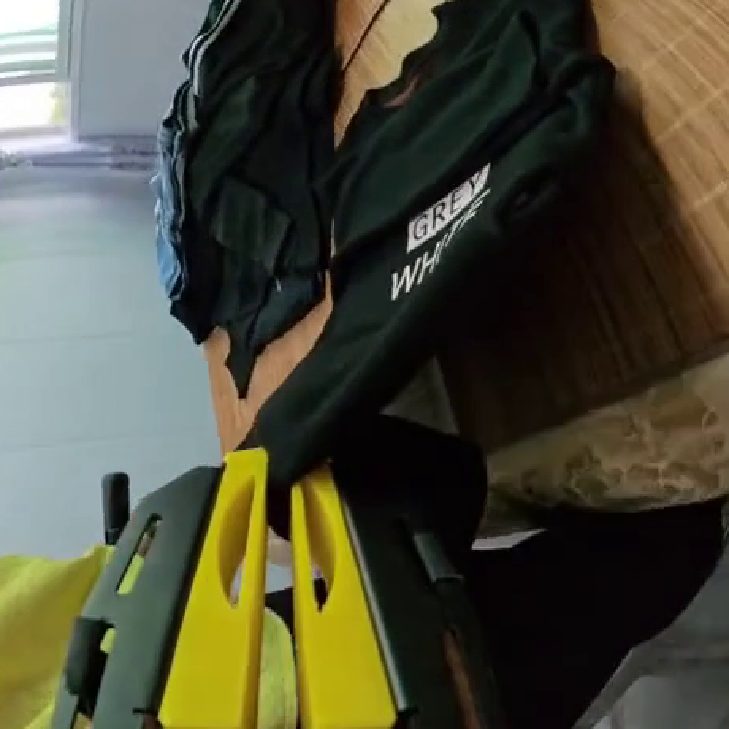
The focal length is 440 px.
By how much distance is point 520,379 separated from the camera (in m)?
0.457

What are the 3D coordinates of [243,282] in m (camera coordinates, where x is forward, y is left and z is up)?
(1.103, 0.301, 0.215)

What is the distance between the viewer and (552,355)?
424 mm

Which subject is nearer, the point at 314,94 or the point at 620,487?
the point at 620,487

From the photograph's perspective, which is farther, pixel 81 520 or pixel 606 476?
pixel 81 520

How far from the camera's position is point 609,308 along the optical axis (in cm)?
37.1

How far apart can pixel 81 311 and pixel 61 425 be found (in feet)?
2.162

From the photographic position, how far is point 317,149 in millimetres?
818

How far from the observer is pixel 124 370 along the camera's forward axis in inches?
80.64

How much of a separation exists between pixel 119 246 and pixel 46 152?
2.496 ft

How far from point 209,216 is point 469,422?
830 mm

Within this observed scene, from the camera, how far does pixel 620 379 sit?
36.1cm

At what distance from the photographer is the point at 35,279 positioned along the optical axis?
200.3 centimetres

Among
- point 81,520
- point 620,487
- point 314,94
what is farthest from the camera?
point 81,520

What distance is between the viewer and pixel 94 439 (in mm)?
1816

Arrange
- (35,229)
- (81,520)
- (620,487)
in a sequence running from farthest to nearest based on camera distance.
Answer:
(35,229), (81,520), (620,487)

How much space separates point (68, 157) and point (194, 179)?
1945mm

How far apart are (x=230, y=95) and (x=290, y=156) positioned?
0.639 ft

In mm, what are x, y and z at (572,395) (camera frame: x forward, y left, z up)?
(402, -198, -21)

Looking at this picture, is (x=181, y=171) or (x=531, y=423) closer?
(x=531, y=423)

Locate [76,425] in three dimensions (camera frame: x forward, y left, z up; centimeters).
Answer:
(180.1, 136.4, -23.5)

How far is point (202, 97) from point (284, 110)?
214 mm

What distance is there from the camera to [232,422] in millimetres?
1296
